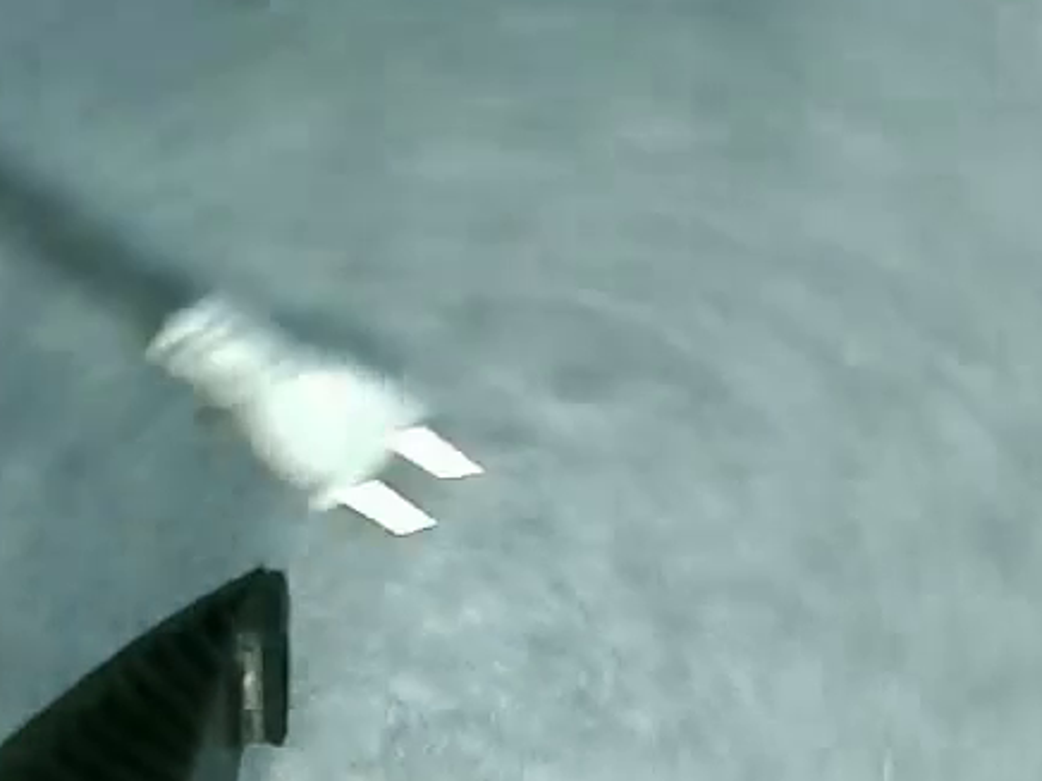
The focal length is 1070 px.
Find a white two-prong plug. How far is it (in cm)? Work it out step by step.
Pixel: (328, 421)
Edge pixels: (266, 462), (352, 363)
Apparent size = √((352 − 266)² + (462 − 363)²) = 131 px
Actual size ≈ 2.3 cm
Distance from the camera = focal length × actual size / apparent size = 1070 × 2.3 / 131 = 18.8 cm
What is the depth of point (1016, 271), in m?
0.180
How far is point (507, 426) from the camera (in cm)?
18.6
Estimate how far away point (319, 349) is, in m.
0.181
